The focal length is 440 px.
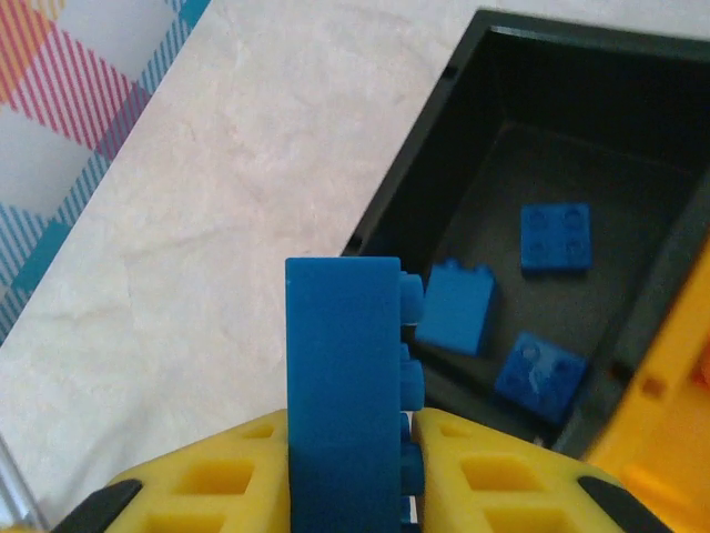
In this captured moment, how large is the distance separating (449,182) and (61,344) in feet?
1.210

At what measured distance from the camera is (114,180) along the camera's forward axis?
0.418 metres

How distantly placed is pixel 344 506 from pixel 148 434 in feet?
0.991

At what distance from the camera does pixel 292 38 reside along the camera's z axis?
364 mm

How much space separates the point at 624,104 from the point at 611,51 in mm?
34

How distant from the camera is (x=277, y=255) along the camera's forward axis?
0.313 meters

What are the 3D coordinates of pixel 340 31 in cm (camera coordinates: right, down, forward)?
(-0.8, -18.7, 34.2)

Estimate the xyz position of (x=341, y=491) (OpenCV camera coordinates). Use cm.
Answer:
(-0.1, 3.8, 7.3)

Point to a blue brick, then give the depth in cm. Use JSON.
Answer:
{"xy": [344, 366], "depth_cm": 7.3}

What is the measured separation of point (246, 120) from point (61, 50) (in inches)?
8.27

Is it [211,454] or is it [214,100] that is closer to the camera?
[211,454]

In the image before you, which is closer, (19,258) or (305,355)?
(305,355)

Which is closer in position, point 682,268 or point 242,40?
point 682,268

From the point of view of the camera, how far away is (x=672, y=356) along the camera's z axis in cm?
13.5

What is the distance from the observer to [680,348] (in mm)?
135

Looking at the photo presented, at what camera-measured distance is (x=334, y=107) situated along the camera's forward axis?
0.325m

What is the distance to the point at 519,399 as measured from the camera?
202mm

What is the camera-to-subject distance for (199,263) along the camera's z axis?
34.4cm
